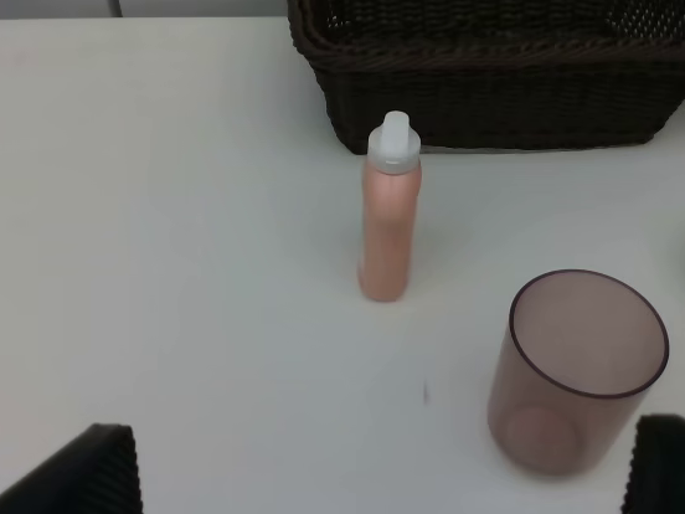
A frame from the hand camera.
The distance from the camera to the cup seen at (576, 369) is 396 mm.
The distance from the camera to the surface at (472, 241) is 505 mm.
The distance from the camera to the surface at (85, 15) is 717 mm.
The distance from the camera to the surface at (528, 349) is 392 mm.
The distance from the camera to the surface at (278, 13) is 731 mm.
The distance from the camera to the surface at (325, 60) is 472 mm.
